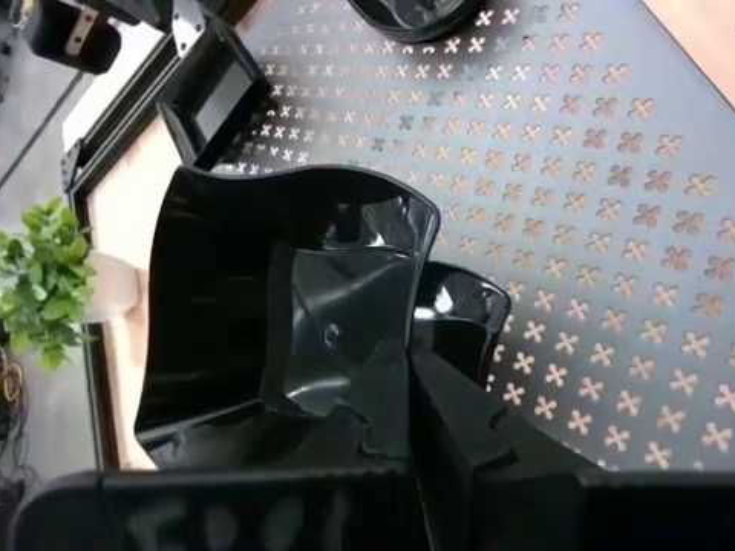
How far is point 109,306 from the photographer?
0.621m

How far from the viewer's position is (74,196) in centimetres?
79.0

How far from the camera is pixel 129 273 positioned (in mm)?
652

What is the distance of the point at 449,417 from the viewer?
7.4cm

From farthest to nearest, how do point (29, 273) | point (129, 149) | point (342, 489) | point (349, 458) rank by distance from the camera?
point (129, 149), point (29, 273), point (349, 458), point (342, 489)

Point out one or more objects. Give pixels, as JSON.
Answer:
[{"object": "held plate", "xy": [280, 312]}]

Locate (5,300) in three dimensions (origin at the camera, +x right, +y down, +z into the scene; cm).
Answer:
(-40.2, 2.8, 54.5)

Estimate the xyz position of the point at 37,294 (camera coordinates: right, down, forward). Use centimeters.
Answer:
(-37.4, 2.2, 55.7)

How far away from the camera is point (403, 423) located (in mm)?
71

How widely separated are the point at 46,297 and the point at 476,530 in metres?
0.633

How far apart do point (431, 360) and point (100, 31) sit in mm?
439

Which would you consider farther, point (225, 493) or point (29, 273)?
point (29, 273)

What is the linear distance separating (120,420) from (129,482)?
69.6cm

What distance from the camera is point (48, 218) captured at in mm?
610

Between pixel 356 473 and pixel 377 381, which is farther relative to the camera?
pixel 377 381

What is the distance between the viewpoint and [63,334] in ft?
1.909

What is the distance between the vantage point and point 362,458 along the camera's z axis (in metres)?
0.061

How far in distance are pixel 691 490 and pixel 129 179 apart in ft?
2.721
